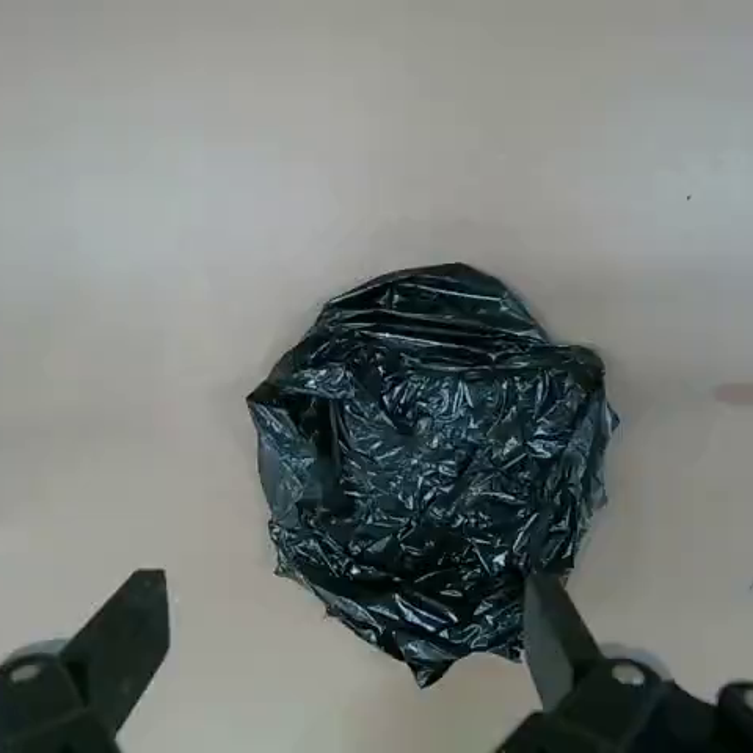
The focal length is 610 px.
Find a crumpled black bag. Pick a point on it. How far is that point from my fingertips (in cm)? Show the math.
Where the fingertips would meet: at (350, 582), depth ≈ 15.6 cm
Crumpled black bag: at (435, 455), depth ≈ 59.4 cm
Ahead = object depth - fingertip depth = 59.4 - 15.6 = 43.8 cm
Right of the fingertips ≈ 6.0 cm
Down from the fingertips ≈ 1.8 cm
Total distance = sqrt(ahead^2 + right^2 + down^2) = sqrt(43.8^2 + 6.0^2 + 1.8^2) = 44.2 cm
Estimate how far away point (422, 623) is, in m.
0.584
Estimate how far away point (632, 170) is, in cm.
54.0
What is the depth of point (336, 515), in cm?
61.3
